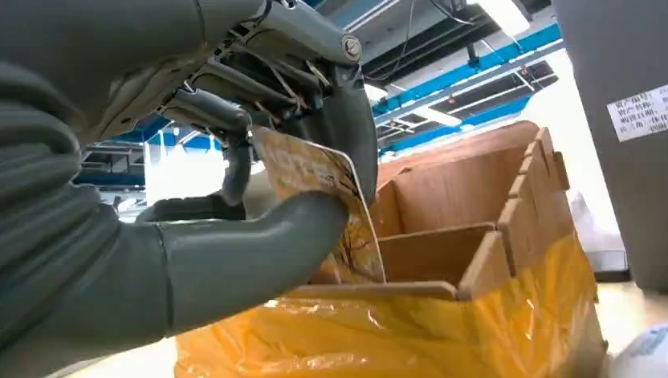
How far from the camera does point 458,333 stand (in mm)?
86

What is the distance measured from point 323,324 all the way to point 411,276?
39mm

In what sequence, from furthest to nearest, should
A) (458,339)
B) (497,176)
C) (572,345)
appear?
(497,176) → (572,345) → (458,339)

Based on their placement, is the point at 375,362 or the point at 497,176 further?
the point at 497,176

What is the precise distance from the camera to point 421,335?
0.308 ft

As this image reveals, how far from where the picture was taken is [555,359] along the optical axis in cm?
11.1

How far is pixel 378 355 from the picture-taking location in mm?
104

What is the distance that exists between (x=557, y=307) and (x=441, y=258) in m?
0.05

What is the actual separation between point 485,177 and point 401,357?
0.441ft

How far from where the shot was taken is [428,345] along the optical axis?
9.2cm

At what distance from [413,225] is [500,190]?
0.200 ft

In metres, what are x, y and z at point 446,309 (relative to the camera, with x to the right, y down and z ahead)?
(0.029, 0.031, 0.087)

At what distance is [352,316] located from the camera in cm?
11.1

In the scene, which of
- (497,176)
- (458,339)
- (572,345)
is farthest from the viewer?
(497,176)

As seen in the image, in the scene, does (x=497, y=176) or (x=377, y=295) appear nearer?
(x=377, y=295)

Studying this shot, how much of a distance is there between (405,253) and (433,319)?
0.147 feet

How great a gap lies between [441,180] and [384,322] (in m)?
0.14

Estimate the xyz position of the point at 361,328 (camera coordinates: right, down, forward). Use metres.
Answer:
(0.009, 0.044, 0.108)

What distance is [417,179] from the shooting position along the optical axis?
0.23 metres

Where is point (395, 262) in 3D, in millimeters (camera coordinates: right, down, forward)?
(24, 29, 137)

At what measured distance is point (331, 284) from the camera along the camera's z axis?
4.91 inches

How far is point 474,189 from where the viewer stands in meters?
0.20

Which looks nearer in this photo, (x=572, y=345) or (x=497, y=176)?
(x=572, y=345)
